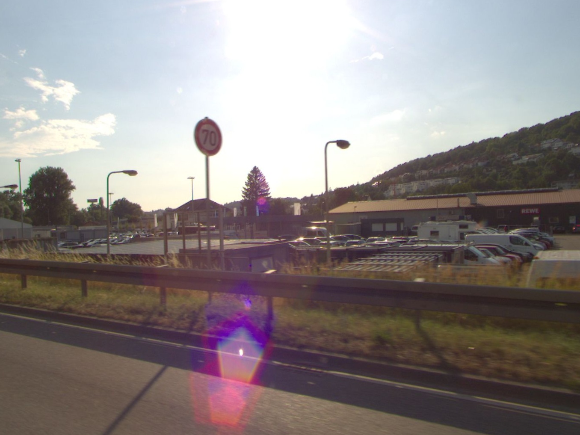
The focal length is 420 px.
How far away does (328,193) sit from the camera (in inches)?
483

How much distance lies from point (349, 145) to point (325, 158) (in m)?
1.51

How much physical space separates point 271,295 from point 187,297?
3.55 metres

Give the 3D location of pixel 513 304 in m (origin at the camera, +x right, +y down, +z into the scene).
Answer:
(2.22, 0.84, 4.43)

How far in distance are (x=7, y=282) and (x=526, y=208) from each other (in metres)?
87.4

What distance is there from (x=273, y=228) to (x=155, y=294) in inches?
2040

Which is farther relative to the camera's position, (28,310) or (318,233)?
(318,233)

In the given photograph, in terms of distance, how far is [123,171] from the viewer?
56.8 feet

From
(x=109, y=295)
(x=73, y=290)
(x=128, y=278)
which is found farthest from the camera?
(x=73, y=290)

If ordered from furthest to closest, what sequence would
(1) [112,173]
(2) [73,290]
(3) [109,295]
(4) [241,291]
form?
(1) [112,173] > (2) [73,290] > (3) [109,295] > (4) [241,291]

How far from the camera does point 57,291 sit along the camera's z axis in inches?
332

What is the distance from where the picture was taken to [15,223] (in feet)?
235

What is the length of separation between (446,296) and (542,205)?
285ft

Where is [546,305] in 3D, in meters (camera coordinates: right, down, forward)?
(2.46, 0.82, 4.30)

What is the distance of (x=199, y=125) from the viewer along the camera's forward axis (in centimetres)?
685

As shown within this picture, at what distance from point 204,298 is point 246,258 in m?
7.10

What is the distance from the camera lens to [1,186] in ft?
71.1

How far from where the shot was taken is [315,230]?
57.8 metres

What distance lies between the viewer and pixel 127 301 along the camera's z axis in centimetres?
700

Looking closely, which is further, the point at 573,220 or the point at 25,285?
the point at 573,220

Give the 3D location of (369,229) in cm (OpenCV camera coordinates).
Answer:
(1256, 194, 6889)

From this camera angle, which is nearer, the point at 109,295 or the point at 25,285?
the point at 109,295

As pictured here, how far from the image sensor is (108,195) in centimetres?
1670
